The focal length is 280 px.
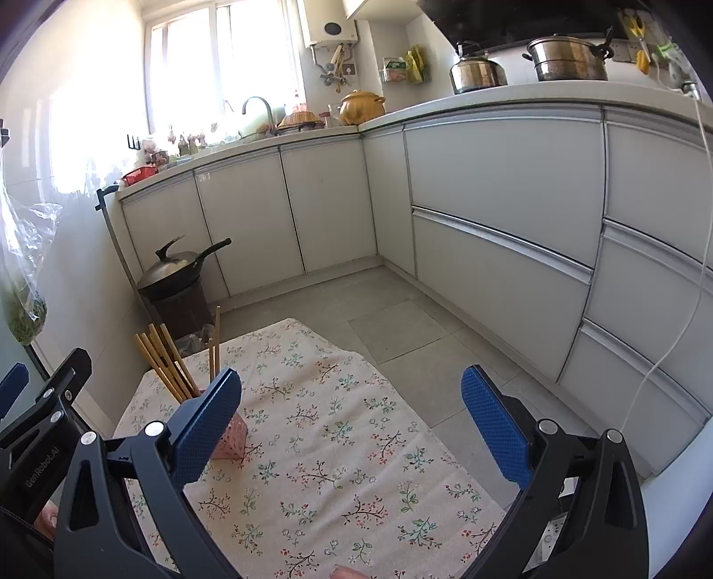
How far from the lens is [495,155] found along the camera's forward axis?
537mm

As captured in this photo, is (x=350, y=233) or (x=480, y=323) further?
(x=350, y=233)

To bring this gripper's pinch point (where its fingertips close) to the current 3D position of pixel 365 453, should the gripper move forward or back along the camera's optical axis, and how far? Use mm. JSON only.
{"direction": "forward", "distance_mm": 213}

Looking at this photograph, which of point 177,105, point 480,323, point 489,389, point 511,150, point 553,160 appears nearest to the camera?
point 489,389

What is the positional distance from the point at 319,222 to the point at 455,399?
0.98 meters

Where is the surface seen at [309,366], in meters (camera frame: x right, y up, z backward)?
(-0.081, -0.138, -0.513)

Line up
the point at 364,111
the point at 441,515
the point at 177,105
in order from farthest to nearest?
the point at 177,105 → the point at 364,111 → the point at 441,515

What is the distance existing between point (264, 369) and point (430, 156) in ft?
2.54

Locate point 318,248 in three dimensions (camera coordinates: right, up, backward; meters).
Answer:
(-0.165, 0.227, -1.347)

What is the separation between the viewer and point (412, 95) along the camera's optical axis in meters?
1.33

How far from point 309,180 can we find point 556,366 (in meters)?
1.20

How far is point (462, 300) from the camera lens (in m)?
0.88

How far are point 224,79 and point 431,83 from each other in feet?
4.40

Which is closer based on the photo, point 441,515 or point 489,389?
point 489,389

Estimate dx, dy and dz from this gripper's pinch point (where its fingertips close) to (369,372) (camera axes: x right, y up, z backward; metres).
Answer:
(0.030, -0.108, -0.363)

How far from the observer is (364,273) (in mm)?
1489

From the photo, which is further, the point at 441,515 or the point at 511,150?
the point at 511,150

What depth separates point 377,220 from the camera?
1.35m

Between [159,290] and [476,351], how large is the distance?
3.777 feet

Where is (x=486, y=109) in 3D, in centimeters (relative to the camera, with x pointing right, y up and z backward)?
(32.4, 44.7, -49.3)

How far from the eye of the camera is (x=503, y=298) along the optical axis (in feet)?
2.25

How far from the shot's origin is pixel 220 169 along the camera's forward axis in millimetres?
1013

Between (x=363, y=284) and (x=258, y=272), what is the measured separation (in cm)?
52.8

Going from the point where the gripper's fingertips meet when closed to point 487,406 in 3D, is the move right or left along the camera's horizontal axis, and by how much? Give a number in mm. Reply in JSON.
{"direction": "right", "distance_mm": 49}

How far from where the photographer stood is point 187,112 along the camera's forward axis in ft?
4.17

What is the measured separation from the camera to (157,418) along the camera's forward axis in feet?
1.35

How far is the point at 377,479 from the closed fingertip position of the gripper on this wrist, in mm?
273
